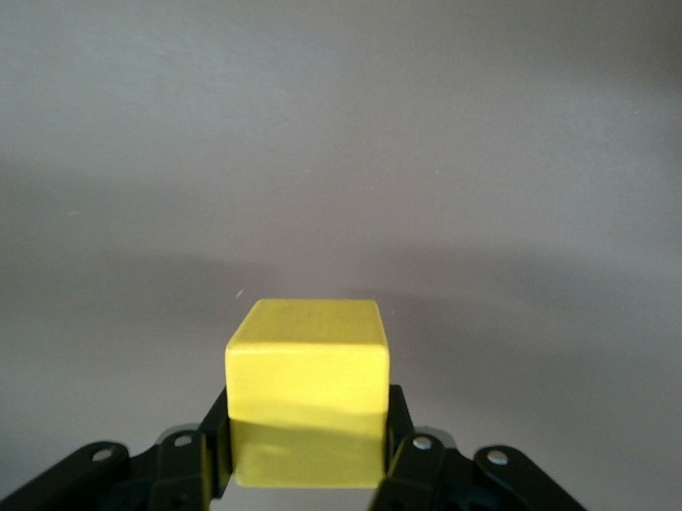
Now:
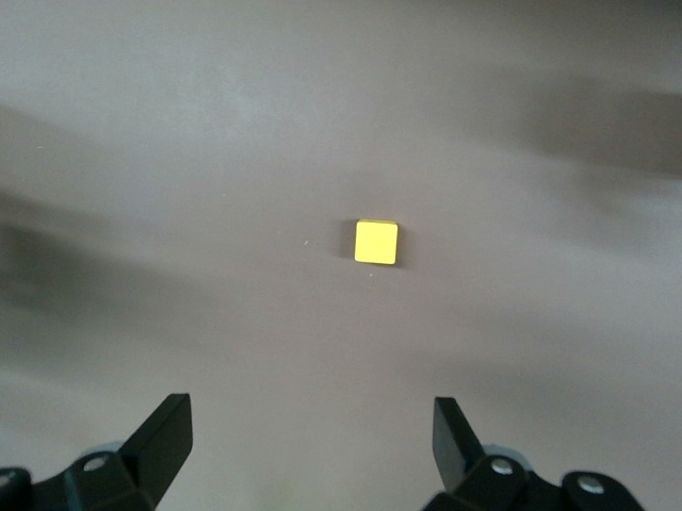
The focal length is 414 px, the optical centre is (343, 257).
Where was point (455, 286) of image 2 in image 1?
[524, 360]
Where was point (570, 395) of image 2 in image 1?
out of view
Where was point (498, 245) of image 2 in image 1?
[606, 281]
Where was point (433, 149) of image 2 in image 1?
[476, 98]
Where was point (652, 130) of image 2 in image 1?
out of view
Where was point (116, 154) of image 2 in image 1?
out of view
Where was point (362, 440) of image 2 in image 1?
out of view
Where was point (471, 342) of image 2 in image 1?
[553, 454]
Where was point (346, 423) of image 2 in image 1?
out of view
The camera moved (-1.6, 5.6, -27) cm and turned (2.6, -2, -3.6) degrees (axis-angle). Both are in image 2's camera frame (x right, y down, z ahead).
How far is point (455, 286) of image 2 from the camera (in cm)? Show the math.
Same point in image 1: (524, 360)
Lens distortion: small
Corrected for the turn = (524, 360) rotated by (-2.6, 2, 3.6) degrees = (536, 394)
Disparity in y = 394 - 286 = 108 px
Pixels from centre = 394 - 257 = 137 px
Depth = (focal length * move down - pixels from centre * move ahead) / disparity = (414 * 5.6 - 137 * (-27)) / 108 = (2318.4 - (-3699)) / 108 = 6017.4 / 108 = 55.7 cm
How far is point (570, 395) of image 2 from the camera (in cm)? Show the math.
Same point in image 1: out of view, so can't triangulate
Estimated depth ~ 56.3 cm
